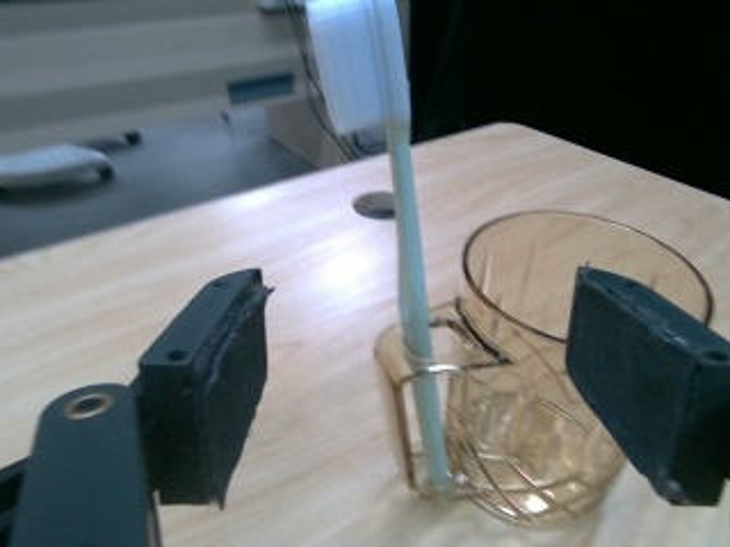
1. Find the cup. Give the pixel, then the depth in cm. If it isn't there, say unknown.
(546, 377), 14.4cm
2. Depth to pixel (199, 110), please.
137.3cm
3. Please estimate how far pixel (398, 393) lies from pixel (448, 497).
8.0cm
